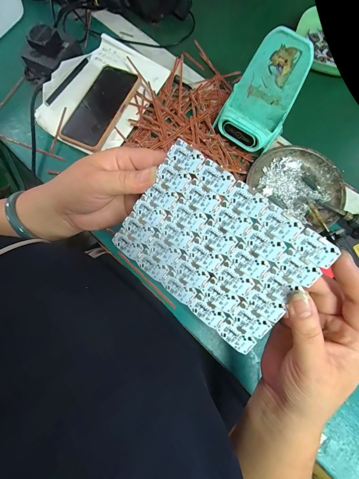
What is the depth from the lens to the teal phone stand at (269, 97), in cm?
33.8
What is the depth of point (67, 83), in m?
0.417
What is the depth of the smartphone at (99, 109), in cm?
39.9
